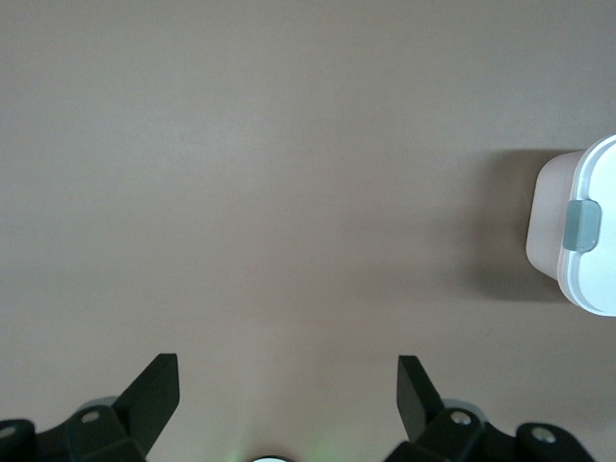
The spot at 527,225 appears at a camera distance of 62.9 cm.
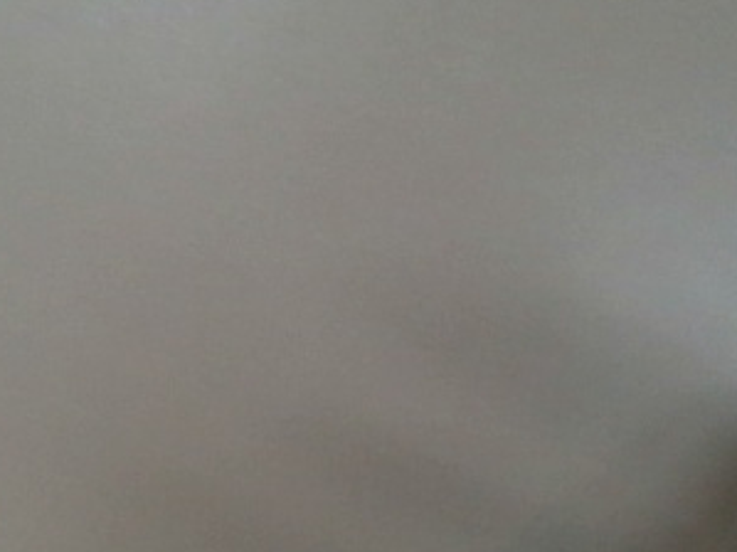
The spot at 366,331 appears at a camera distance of 55.3 cm.
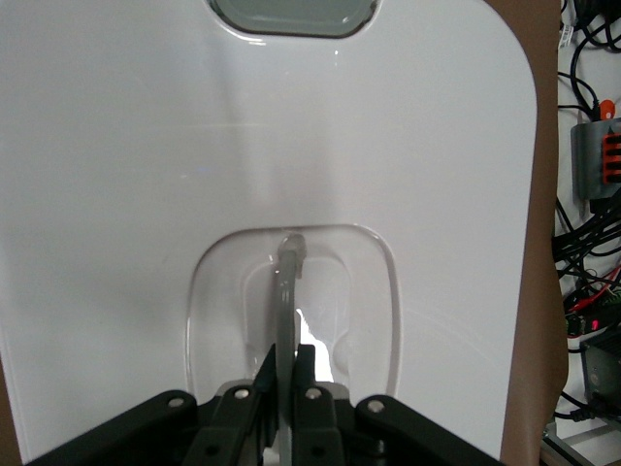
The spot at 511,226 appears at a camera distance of 17.6 cm.
